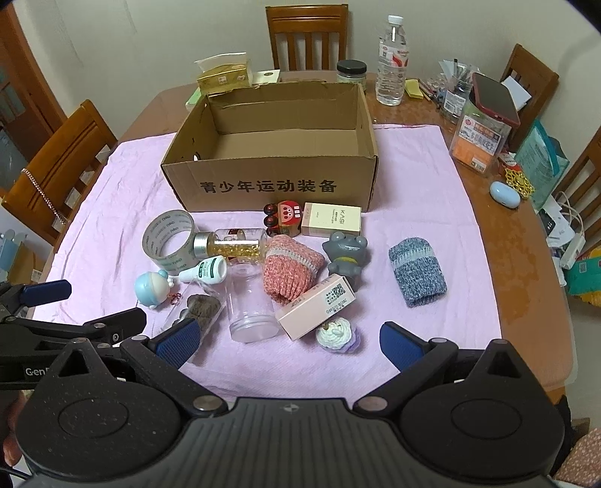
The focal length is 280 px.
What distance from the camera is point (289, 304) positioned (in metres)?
0.30

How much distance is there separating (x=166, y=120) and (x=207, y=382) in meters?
0.64

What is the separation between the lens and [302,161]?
1.057 ft

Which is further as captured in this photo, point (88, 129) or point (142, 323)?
point (88, 129)

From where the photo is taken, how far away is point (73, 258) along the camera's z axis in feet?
1.34

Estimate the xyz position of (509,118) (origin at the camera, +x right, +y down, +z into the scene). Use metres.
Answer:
(0.323, -0.205, 0.280)

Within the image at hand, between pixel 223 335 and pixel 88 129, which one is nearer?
pixel 223 335

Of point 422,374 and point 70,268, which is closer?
point 422,374

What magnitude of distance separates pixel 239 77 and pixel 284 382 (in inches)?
25.90

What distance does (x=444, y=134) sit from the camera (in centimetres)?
48.7

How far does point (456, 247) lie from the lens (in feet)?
1.15

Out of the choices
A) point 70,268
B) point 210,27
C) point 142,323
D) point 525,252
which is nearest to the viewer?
point 142,323

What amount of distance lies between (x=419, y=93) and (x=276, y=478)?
0.77 meters

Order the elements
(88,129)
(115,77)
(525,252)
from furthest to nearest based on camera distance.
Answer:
(115,77), (88,129), (525,252)

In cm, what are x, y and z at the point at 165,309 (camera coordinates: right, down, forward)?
(-16.9, 7.0, 34.7)

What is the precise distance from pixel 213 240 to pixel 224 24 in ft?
4.42

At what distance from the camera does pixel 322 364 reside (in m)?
0.30

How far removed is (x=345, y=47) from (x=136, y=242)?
1281 mm

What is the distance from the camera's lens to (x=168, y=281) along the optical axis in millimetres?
346

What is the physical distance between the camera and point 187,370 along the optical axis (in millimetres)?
302

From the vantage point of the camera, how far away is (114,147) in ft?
1.95

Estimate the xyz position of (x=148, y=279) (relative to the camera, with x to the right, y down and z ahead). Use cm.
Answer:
(-18.2, 2.8, 32.5)

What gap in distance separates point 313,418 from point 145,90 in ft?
6.34
